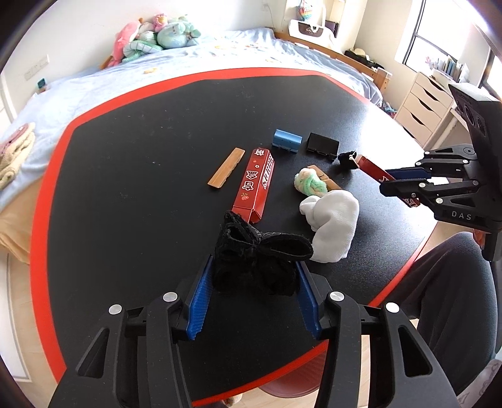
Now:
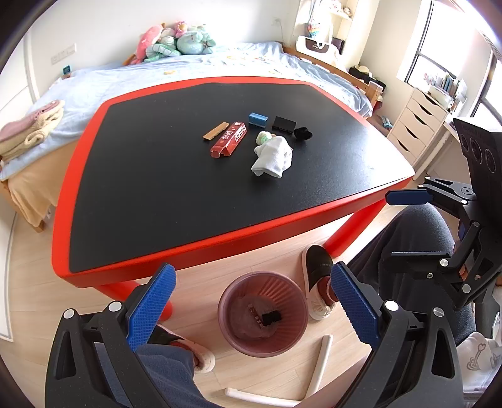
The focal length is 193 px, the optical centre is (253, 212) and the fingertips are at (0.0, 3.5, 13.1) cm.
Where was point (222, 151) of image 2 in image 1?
[250, 217]
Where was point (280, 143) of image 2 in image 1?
[354, 213]
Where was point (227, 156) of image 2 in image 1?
[257, 222]
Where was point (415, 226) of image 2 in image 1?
[465, 270]
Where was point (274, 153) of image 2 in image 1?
[347, 235]
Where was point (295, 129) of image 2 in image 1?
[340, 153]
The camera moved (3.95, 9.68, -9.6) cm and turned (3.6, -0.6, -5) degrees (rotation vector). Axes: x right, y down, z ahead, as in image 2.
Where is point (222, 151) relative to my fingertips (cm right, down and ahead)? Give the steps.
In image 1: (250, 217)
Lens distortion: small
With the camera's turn undone = (250, 217) rotated by (-3.6, 0.6, 5) degrees = (251, 229)
Parallax in y = 229 - 151 = 78 px
Pixels from centre = 229 - 212 = 17 px
Depth = (focal length * move down - pixels from centre * move ahead) / parallax = (193 * 9.68 - 17 * (-9.6)) / 78 = (1868.24 - (-163.2)) / 78 = 2031.44 / 78 = 26.0 cm
Right of the camera ≈ -4.3 cm
Down from the camera ≈ -8.7 cm
Offset = (right, down, depth) - fingertips = (-4.3, -8.7, 26.0) - (0.0, 3.5, 13.1) = (-4.3, -12.2, 12.9) cm
Between the fingers? no
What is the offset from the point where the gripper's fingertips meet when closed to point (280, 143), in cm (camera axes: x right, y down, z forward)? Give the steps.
In image 1: (354, 213)
Lens distortion: large, but it mostly cancels out here
With the camera's turn undone = (354, 213) rotated by (-3.6, 0.6, 5) degrees = (356, 234)
Parallax in y = 234 - 143 = 91 px
Pixels from centre = 234 - 212 = 22 px
Depth = (focal length * move down - pixels from centre * move ahead) / parallax = (193 * 9.68 - 22 * (-9.6)) / 91 = (1868.24 - (-211.2)) / 91 = 2079.44 / 91 = 22.9 cm
Right of the camera ≈ 3.4 cm
Down from the camera ≈ -8.6 cm
Offset = (right, down, depth) - fingertips = (3.4, -8.6, 22.9) - (0.0, 3.5, 13.1) = (3.4, -12.1, 9.8) cm
Between the fingers? no
